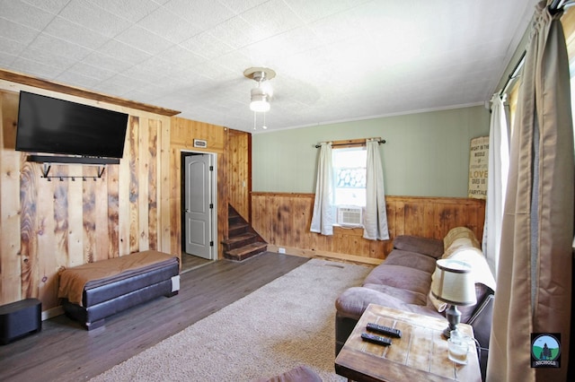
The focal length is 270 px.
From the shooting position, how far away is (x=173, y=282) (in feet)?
11.2

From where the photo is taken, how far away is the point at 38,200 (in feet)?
9.35

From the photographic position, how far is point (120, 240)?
3.56 metres

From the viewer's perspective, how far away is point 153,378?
77.4 inches

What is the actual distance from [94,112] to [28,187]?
3.38 ft

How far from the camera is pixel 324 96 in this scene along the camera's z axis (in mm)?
3363

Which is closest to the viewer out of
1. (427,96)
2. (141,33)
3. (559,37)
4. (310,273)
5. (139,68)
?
(559,37)

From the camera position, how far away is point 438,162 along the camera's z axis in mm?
4016

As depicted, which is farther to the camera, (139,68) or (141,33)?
(139,68)

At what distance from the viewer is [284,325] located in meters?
2.69

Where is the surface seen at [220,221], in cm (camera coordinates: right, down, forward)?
(-130, 60, 517)

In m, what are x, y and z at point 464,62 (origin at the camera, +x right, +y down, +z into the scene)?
(1.58, -1.15, 2.38)

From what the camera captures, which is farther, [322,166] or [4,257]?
[322,166]

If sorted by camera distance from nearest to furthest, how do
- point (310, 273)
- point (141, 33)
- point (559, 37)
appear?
point (559, 37)
point (141, 33)
point (310, 273)

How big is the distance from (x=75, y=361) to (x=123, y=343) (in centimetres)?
35

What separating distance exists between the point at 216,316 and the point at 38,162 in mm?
2487

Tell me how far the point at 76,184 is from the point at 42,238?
666mm

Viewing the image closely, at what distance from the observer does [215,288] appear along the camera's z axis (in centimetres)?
368

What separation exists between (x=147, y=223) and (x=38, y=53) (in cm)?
231

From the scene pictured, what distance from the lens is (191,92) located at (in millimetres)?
3176

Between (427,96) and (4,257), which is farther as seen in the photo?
(427,96)

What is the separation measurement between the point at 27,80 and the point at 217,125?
107 inches

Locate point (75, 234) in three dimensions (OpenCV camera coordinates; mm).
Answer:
(-2495, 514, 3141)
